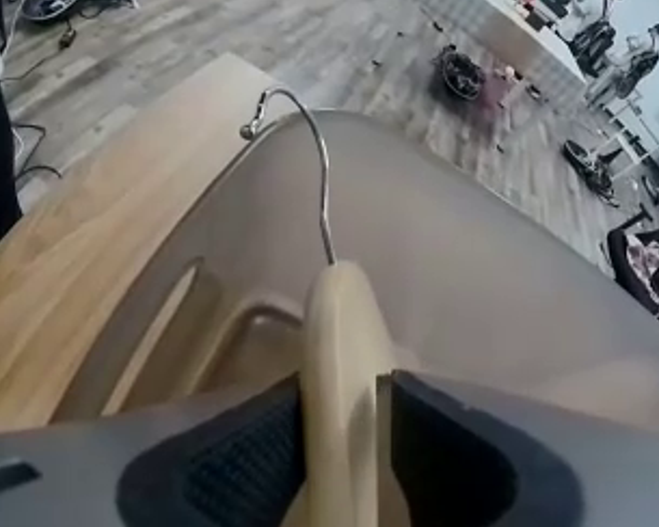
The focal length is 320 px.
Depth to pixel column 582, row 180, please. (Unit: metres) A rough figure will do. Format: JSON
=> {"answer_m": 2.5}
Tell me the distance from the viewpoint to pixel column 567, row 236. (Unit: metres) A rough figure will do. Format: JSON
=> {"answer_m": 2.0}
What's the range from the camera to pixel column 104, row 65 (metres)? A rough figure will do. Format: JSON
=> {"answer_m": 1.2}
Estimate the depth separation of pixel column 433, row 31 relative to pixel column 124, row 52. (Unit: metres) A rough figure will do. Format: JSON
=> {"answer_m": 1.3}
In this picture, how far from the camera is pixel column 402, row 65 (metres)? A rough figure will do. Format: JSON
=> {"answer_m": 2.0}
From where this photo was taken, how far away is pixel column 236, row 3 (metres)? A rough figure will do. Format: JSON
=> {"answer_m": 1.7}
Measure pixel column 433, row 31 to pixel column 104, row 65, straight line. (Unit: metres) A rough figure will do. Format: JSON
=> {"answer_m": 2.8}
